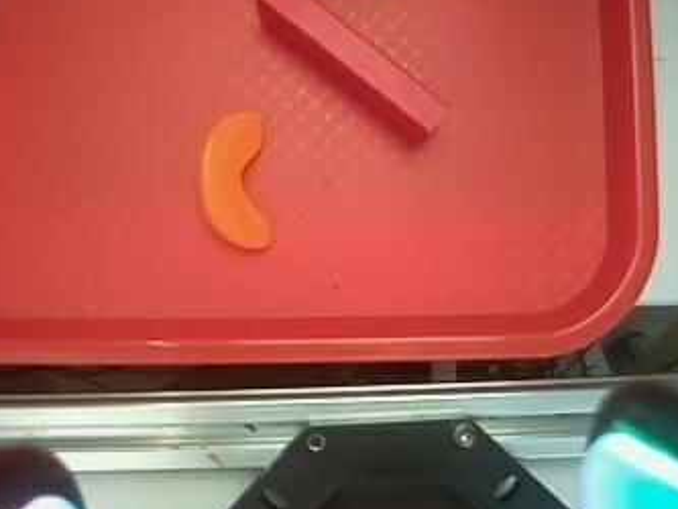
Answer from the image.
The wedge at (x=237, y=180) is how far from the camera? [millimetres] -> I'd estimate 295 millimetres.
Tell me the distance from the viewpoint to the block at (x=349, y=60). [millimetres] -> It's about 281 millimetres away.
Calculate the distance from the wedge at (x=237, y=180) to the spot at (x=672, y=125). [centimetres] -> Around 21.2 centimetres, point to point.
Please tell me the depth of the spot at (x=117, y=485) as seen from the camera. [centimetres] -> Approximately 29.5 centimetres.
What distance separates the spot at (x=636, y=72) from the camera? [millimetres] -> It's about 300 millimetres away.
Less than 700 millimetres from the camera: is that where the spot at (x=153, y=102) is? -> Yes
